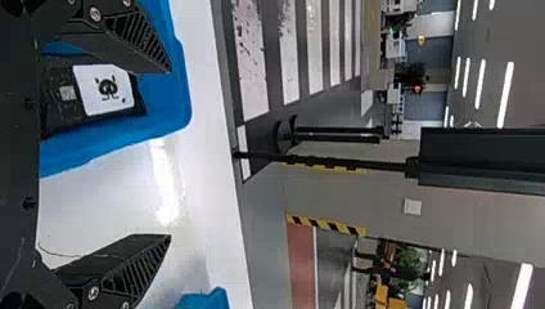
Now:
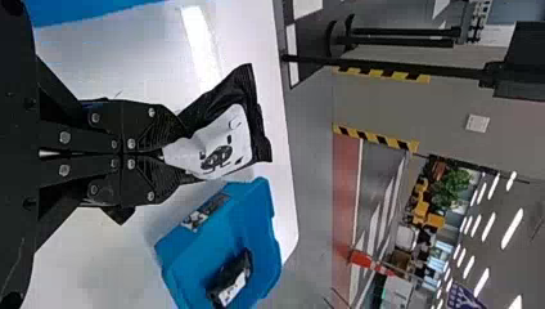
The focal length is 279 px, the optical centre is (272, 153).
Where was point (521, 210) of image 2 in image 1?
[470, 285]
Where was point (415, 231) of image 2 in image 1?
out of view
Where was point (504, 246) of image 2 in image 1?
out of view
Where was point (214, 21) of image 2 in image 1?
[176, 146]
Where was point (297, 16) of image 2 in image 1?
[247, 118]
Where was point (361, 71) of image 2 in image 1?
[306, 164]
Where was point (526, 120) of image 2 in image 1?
[449, 202]
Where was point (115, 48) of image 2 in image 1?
[84, 179]
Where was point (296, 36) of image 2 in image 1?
[246, 135]
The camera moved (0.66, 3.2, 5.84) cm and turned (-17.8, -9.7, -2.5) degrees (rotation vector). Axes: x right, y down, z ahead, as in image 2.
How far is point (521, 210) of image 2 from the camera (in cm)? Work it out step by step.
Same point in image 1: (470, 285)
Lens distortion: small
Without the rotation = (470, 285) rotated by (17.8, 9.7, 2.5) degrees = (520, 210)
Shift in x = 520 - 521 = -1 px, too small to triangulate
Depth ≈ 577.4 cm
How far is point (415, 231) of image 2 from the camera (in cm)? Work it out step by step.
Same point in image 1: out of view, so can't triangulate
Depth ≈ 865.3 cm
